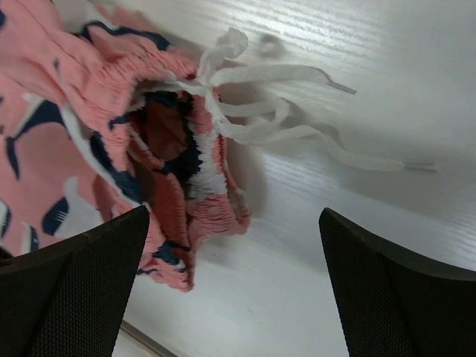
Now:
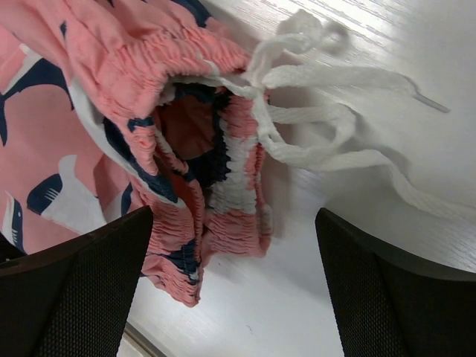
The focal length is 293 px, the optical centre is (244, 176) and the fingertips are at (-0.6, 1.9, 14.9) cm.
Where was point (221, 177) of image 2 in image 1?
[196, 170]
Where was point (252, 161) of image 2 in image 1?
[217, 149]
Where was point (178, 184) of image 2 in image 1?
[160, 180]
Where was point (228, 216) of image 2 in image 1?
[207, 201]
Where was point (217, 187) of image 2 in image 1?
[194, 179]
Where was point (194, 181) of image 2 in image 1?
[170, 174]
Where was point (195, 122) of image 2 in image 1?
[170, 129]
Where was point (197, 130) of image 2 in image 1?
[172, 136]
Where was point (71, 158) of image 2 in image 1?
[72, 180]
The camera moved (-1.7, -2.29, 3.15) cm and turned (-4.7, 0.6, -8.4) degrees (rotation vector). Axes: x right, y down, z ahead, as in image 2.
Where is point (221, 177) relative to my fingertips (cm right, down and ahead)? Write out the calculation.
Match in image 1: (196, 170)
Lens distortion: small
Corrected for the turn = (196, 170) rotated by (4.7, -0.6, 8.4) degrees = (196, 139)
Parallax in y = 139 - 177 = -38 px
Pixels from centre = 139 - 176 = -37 px
Depth = (focal length × move down - pixels from centre × move ahead) / parallax = (293 × (-2.29) - (-37) × 3.15) / (-38) = (-670.97 - (-116.55)) / (-38) = -554.42 / (-38) = 14.6 cm
Right of the camera = (x - centre x) × depth / focal length = (221 - 244) × 14.6 / 293 = -1.1 cm
Down from the camera = (y - centre y) × depth / focal length = (177 - 176) × 14.6 / 293 = 0.0 cm
From the fingertips = (right, down, depth) - fingertips = (-1.1, 0.0, 14.6) - (-0.6, 1.9, 14.9) = (-0.5, -1.9, -0.3) cm
Between the fingers? maybe
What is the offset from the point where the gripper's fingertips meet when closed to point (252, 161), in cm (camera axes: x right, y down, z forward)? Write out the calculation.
Match in image 1: (217, 149)
Lens distortion: small
Corrected for the turn = (217, 149) rotated by (4.7, -0.6, 8.4) degrees = (220, 121)
Parallax in y = 121 - 161 = -40 px
Pixels from centre = 121 - 176 = -55 px
Depth = (focal length × move down - pixels from centre × move ahead) / parallax = (293 × (-2.29) - (-55) × 3.15) / (-40) = (-670.97 - (-173.25)) / (-40) = -497.72 / (-40) = 12.4 cm
Right of the camera = (x - centre x) × depth / focal length = (252 - 244) × 12.4 / 293 = 0.3 cm
Down from the camera = (y - centre y) × depth / focal length = (161 - 176) × 12.4 / 293 = -0.6 cm
From the fingertips = (right, down, depth) - fingertips = (0.3, -0.6, 12.4) - (-0.6, 1.9, 14.9) = (0.9, -2.5, -2.5) cm
Between the fingers? no
